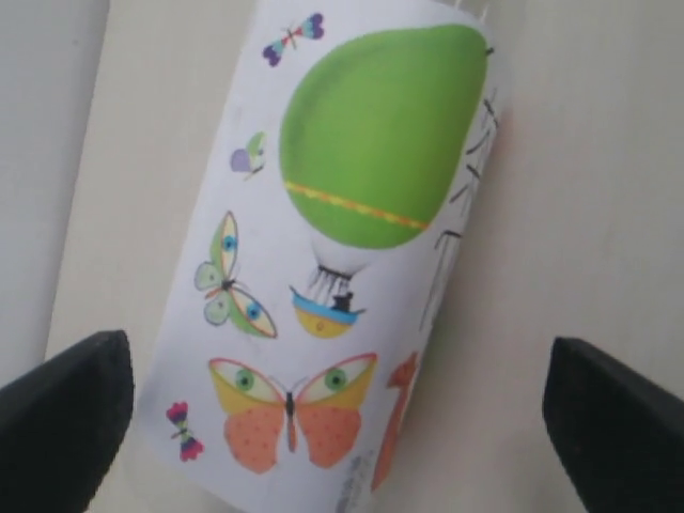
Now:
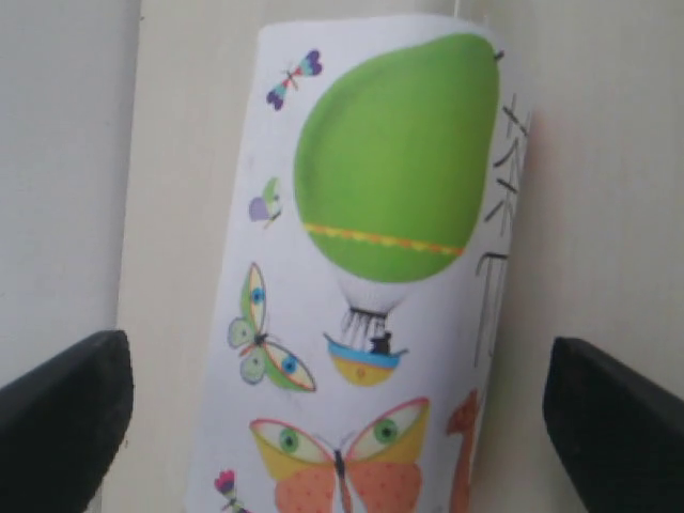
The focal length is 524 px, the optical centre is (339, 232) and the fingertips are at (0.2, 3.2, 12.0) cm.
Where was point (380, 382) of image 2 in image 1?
[337, 336]
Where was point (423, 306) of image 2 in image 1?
[386, 272]
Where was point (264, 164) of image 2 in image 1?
[252, 117]
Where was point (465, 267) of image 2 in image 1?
[427, 241]
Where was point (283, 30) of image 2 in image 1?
out of view
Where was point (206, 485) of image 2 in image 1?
[159, 415]
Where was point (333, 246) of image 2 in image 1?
[311, 207]
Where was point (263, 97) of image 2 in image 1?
[259, 51]
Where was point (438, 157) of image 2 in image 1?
[420, 138]
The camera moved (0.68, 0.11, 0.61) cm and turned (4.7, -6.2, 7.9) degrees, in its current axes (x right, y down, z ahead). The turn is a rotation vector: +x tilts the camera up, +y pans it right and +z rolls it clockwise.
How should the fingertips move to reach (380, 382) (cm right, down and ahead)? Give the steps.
Match in image 1: (337, 336)
Lens distortion: small
Corrected for the turn = (337, 336) rotated by (-4.7, 6.2, -7.9) degrees = (412, 378)
Parallax in x = 412 - 380 = 32 px
Pixels from centre = 412 - 339 = 73 px
Depth = (focal length · move right - pixels from centre · move ahead) / parallax = (524 · 0.68 - 73 · 0.61) / 32 = (356.32 - 44.53) / 32 = 311.79 / 32 = 9.7 cm
Right of the camera = (x - centre x) · depth / focal length = (380 - 339) · 9.7 / 524 = 0.8 cm
Down from the camera = (y - centre y) · depth / focal length = (382 - 232) · 9.7 / 524 = 2.8 cm
Offset = (right, down, depth) - fingertips = (0.8, 2.8, 9.7) - (0.2, 3.2, 12.0) = (0.6, -0.4, -2.3) cm
Would the fingertips close on that exact spot? maybe
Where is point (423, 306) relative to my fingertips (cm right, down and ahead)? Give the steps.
Match in image 1: (386, 272)
Lens distortion: small
Corrected for the turn = (386, 272) rotated by (-4.7, 6.2, -7.9) degrees = (453, 306)
Parallax in x = 453 - 423 = 30 px
Pixels from centre = 453 - 339 = 114 px
Depth = (focal length · move right - pixels from centre · move ahead) / parallax = (524 · 0.68 - 114 · 0.61) / 30 = (356.32 - 69.54) / 30 = 286.78 / 30 = 9.6 cm
Right of the camera = (x - centre x) · depth / focal length = (423 - 339) · 9.6 / 524 = 1.5 cm
Down from the camera = (y - centre y) · depth / focal length = (306 - 232) · 9.6 / 524 = 1.4 cm
Offset = (right, down, depth) - fingertips = (1.5, 1.4, 9.6) - (0.2, 3.2, 12.0) = (1.3, -1.8, -2.4) cm
Would the fingertips close on that exact spot? no
